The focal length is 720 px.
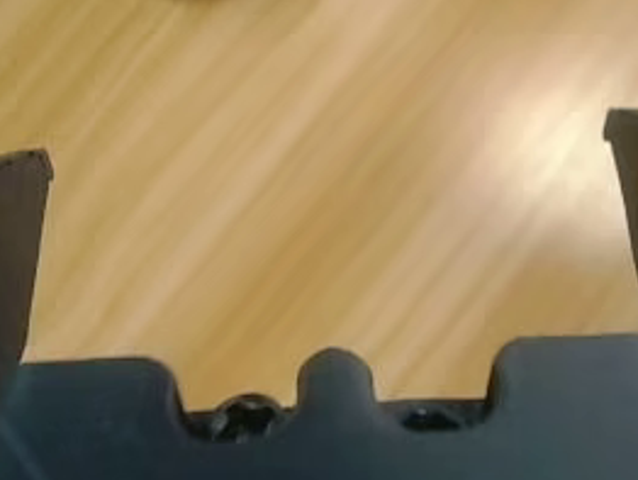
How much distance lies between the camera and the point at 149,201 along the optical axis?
36.8 centimetres

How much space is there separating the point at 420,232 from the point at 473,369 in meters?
0.07

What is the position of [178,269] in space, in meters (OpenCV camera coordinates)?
(-0.070, 0.014, 0.363)

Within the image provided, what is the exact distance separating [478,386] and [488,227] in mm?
77

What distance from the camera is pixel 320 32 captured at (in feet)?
1.21

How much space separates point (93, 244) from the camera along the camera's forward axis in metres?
0.37

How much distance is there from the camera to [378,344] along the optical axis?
35.4 centimetres

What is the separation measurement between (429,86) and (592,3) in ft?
0.31

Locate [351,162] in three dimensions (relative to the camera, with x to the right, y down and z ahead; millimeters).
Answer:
(16, -39, 362)

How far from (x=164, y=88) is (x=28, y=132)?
0.07m

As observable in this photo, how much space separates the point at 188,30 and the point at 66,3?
6.7 centimetres

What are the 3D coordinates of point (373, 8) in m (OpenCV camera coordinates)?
(0.028, -0.120, 0.369)

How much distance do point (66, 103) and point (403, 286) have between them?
0.643ft

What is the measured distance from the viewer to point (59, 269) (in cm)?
36.7

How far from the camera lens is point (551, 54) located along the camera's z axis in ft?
1.18

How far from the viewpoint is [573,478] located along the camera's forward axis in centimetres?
5.1

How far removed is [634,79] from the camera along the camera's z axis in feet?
1.17

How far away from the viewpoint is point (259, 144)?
366 millimetres
